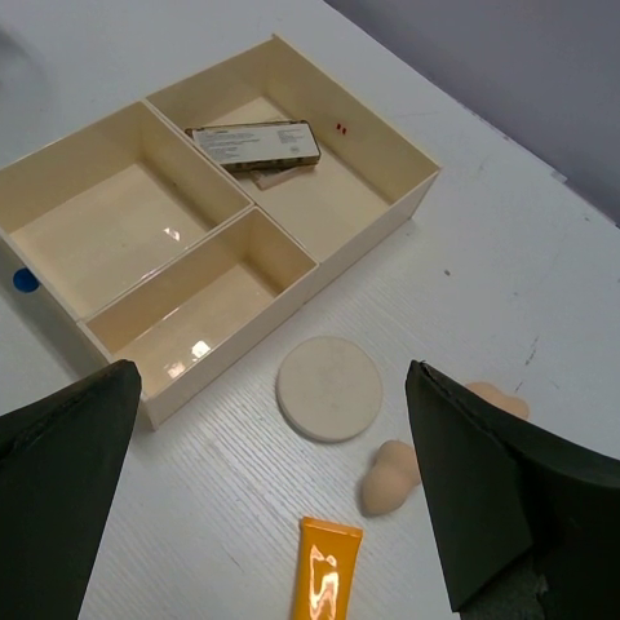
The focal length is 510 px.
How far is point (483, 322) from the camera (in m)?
0.48
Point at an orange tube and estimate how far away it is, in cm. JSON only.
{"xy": [328, 548], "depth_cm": 36.2}
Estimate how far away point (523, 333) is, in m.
0.49
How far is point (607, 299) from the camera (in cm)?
52.3
